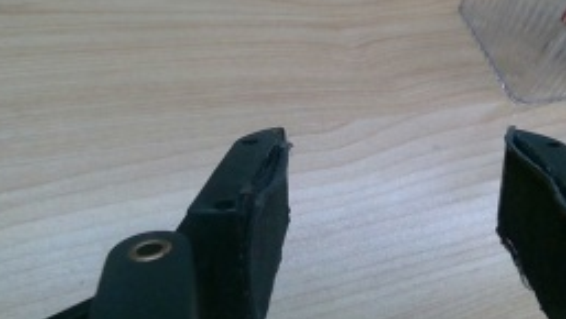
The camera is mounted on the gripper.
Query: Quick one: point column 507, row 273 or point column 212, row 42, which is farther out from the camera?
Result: Point column 212, row 42.
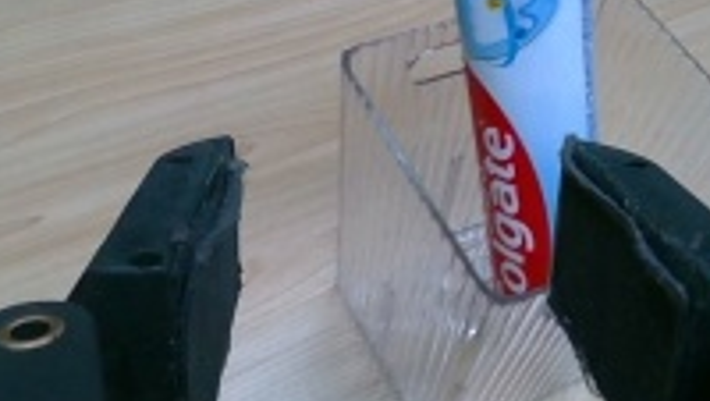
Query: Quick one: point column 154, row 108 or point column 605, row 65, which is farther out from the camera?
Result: Point column 154, row 108.
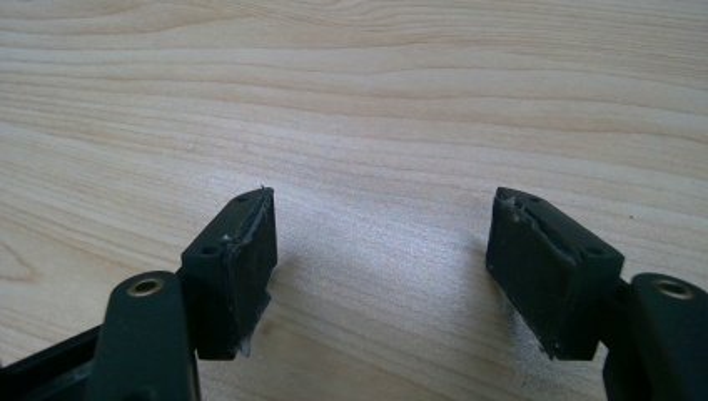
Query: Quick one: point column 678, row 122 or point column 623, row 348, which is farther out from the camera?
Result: Point column 678, row 122.
